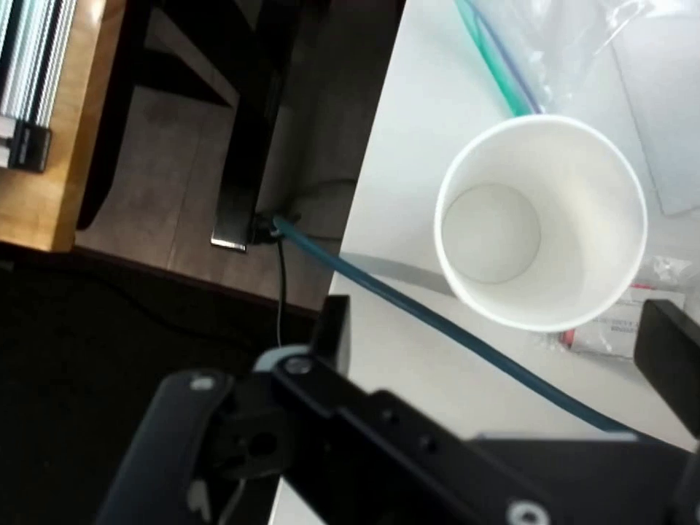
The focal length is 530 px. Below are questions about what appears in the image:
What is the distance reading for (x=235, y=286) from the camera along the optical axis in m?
1.224

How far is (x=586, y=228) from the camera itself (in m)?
0.264

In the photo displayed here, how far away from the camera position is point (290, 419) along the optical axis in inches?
4.33

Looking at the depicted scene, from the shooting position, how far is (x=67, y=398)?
4.044ft

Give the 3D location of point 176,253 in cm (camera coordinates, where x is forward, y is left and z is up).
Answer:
(122.7, 38.5, 2.0)

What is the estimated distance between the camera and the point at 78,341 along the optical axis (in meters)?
1.225

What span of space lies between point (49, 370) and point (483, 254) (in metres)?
1.190

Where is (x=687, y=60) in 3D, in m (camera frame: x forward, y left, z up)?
(0.319, -0.210, 0.126)

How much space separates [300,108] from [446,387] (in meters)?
0.979

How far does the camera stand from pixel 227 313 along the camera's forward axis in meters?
1.210

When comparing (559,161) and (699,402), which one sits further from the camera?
(559,161)

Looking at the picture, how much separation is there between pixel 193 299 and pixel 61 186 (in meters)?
0.775

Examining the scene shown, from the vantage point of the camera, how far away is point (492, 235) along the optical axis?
0.328 m

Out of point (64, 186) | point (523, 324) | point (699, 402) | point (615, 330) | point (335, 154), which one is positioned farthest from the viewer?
point (335, 154)

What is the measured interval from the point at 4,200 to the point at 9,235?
0.029 meters

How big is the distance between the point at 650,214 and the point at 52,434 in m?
1.313

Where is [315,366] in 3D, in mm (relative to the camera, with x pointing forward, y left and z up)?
(118, 7, -23)

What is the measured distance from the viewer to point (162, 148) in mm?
1217

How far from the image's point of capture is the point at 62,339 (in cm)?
122.5

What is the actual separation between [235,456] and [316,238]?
1.080 m

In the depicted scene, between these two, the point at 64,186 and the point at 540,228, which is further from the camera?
the point at 64,186

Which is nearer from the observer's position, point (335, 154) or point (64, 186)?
point (64, 186)

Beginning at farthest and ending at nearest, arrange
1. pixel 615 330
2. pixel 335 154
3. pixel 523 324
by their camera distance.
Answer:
pixel 335 154 → pixel 615 330 → pixel 523 324
